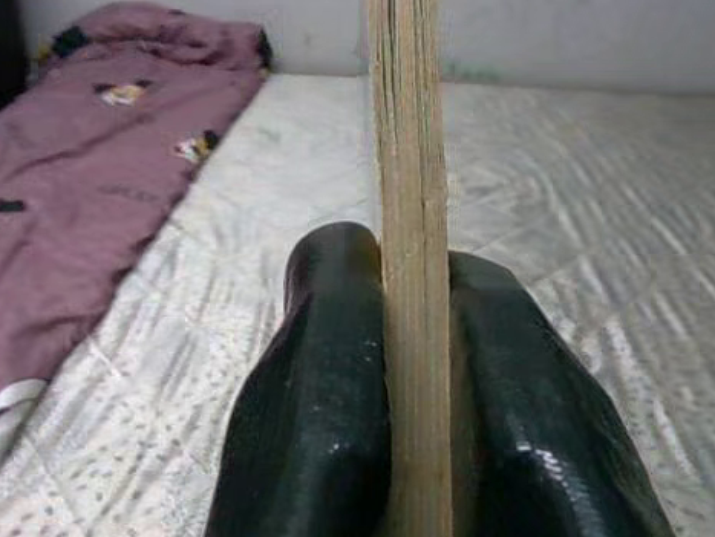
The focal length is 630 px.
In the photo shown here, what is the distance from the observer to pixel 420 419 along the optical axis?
0.072 m

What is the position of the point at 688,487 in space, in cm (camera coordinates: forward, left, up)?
(54.1, -28.3, -18.7)

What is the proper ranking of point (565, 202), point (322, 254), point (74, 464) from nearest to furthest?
1. point (322, 254)
2. point (74, 464)
3. point (565, 202)

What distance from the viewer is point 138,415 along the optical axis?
590 millimetres

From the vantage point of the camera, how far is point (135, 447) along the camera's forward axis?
56.1cm

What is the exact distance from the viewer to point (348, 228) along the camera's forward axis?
0.304 ft

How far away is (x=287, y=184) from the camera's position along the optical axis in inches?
38.47

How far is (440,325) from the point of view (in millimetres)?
73

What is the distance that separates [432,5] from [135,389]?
599 mm

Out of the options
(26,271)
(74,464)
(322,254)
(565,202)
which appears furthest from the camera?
(565,202)

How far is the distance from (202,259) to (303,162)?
31.4 cm

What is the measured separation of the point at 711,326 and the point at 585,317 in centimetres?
14.7

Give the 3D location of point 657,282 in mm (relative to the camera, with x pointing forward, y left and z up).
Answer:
(790, -383, -17)

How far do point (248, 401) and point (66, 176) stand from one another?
3.202 ft

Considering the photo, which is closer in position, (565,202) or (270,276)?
(270,276)

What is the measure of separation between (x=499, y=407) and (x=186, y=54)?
4.641ft

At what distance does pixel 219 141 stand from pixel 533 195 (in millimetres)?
551

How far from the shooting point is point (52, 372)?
625 millimetres

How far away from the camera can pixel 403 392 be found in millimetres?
73

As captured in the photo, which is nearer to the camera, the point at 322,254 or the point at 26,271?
the point at 322,254

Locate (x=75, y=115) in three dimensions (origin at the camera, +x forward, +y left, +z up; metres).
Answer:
(1.110, 0.511, 0.278)

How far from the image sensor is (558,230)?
88.6 cm

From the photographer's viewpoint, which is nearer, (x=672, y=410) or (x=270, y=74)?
(x=672, y=410)
